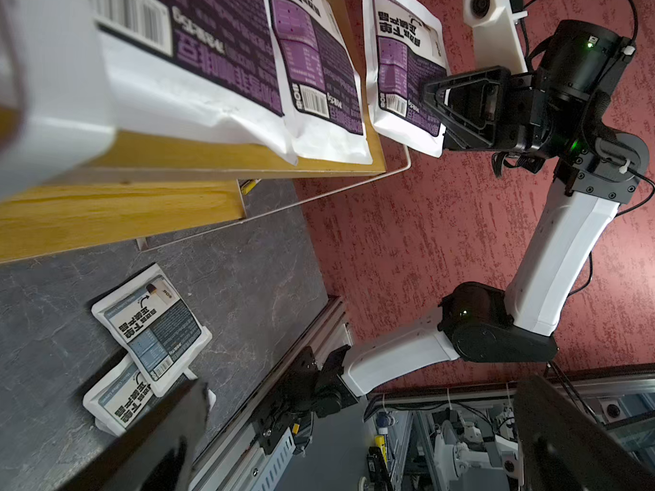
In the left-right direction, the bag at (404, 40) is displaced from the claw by 35 mm right.
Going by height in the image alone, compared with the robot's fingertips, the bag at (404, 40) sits higher.
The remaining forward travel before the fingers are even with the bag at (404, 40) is 222 mm.
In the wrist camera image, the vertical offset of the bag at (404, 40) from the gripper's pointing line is 84 mm up.
